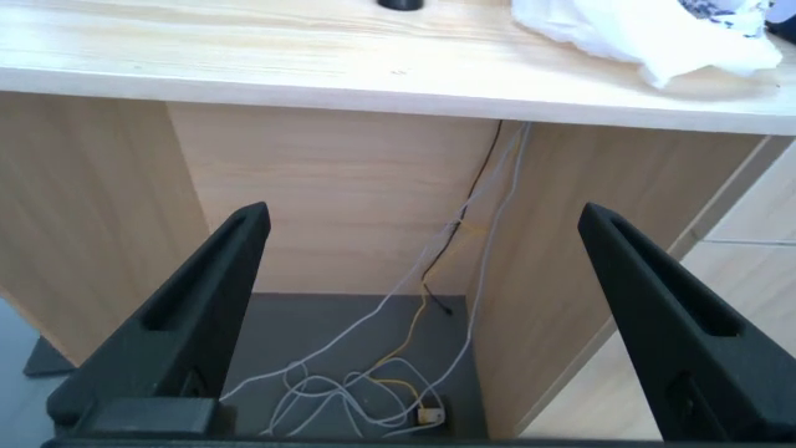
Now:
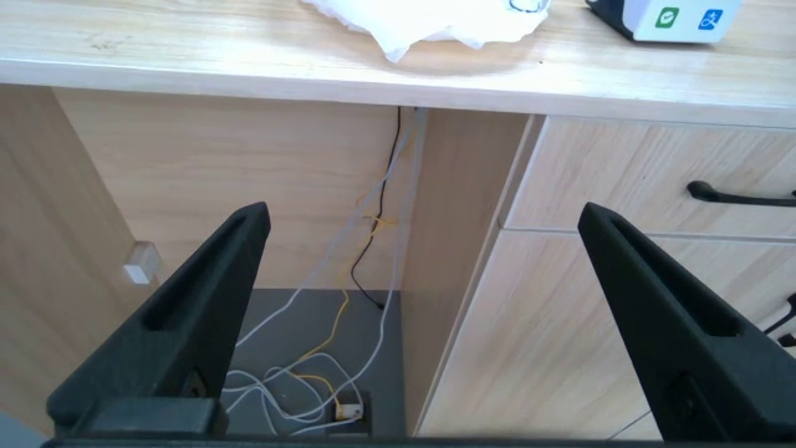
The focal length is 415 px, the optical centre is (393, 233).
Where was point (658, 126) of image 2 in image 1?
out of view
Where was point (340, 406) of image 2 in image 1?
[422, 410]
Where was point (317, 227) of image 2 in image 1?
[397, 233]
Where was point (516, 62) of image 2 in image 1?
[753, 86]
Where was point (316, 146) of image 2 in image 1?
[414, 154]
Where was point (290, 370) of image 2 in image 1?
[369, 375]
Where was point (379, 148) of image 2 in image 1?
[475, 157]
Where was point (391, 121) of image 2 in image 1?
[488, 133]
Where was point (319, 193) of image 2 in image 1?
[406, 200]
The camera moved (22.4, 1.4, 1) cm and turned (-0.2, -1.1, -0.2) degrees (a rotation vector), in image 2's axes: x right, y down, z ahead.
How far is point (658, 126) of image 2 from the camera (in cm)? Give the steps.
Match in image 1: out of view, so can't triangulate
Depth ≈ 34.0 cm
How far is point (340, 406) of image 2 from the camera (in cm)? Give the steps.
Match in image 1: (422, 410)
Lens distortion: small
Corrected for the turn = (422, 410) rotated by (0.2, 1.1, 0.2) degrees = (429, 409)
Parallax in x = 429 − 340 = 89 px
Pixels from centre = 429 − 393 = 36 px
Depth = (focal length × move right − pixels from centre × move ahead) ÷ parallax = (415 × 22.4 − 36 × 1) ÷ 89 = (9296 − 36) ÷ 89 = 9260 ÷ 89 = 104.0 cm
